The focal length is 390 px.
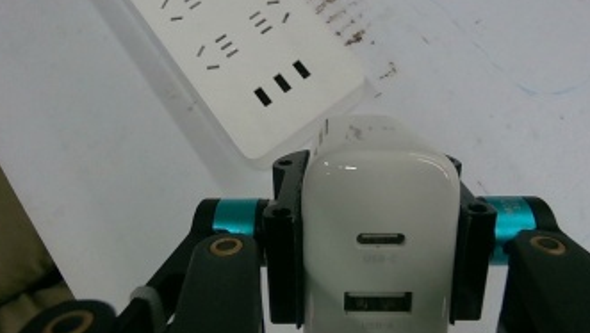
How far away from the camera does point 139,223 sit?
0.245 metres

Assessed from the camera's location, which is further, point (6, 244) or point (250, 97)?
point (6, 244)

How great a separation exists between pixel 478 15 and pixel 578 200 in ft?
0.447

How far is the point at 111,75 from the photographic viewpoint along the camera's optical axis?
268 mm

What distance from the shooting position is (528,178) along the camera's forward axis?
227 millimetres

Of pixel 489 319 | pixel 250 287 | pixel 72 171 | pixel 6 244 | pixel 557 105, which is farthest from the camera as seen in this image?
pixel 6 244

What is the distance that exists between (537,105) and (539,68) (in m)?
0.027

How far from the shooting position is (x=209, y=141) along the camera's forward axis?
0.252 meters

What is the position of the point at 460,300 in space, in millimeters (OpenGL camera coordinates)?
(36, -29, -81)

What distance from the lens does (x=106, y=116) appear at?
26.2 centimetres

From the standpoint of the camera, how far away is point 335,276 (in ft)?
0.256

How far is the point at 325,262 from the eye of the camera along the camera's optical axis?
0.255 feet

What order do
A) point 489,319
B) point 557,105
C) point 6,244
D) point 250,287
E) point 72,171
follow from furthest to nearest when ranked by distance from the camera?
point 6,244
point 72,171
point 557,105
point 489,319
point 250,287

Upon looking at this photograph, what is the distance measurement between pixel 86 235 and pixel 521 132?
0.913 ft

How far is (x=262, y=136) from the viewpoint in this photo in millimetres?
220

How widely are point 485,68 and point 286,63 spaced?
0.132 meters

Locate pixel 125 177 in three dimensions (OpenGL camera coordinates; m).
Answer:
(-0.107, -0.007, -0.252)

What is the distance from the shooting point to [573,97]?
9.27 inches

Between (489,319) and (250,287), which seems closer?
(250,287)

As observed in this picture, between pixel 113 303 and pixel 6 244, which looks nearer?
pixel 113 303

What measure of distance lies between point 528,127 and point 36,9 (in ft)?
1.137

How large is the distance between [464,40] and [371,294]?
22.8 cm

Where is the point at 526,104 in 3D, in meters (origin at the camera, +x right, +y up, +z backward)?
(0.149, 0.040, -0.237)
